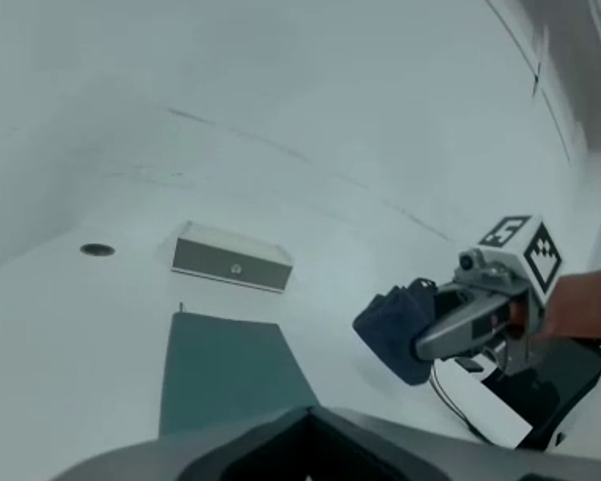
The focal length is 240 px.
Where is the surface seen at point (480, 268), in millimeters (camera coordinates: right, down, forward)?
(191, 22, 215)

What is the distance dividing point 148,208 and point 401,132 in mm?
787

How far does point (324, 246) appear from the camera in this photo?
743mm

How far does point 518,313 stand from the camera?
16.7cm

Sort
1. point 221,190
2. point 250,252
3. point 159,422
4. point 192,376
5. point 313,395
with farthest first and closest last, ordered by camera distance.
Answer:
point 221,190
point 250,252
point 313,395
point 192,376
point 159,422

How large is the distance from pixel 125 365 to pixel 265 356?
158 millimetres

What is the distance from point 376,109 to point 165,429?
2.858 ft

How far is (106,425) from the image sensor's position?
113 millimetres

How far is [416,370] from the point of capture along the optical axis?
17.1 cm

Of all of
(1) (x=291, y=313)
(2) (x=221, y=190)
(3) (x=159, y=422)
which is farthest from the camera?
(2) (x=221, y=190)

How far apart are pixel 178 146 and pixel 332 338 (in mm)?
563

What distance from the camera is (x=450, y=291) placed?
23.3 centimetres

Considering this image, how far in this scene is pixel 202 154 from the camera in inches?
22.41

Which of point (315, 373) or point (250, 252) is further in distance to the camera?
point (250, 252)

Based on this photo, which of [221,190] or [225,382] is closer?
[225,382]

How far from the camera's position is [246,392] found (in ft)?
0.645

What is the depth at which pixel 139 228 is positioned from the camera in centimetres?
54.1

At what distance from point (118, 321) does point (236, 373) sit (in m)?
0.162

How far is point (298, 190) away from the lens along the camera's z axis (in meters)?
0.679

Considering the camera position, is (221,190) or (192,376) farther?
(221,190)

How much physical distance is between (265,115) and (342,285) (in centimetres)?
56.6

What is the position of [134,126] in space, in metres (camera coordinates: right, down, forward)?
(-0.388, -0.288, 0.495)

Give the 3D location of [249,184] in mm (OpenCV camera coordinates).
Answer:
(-133, -149, 626)
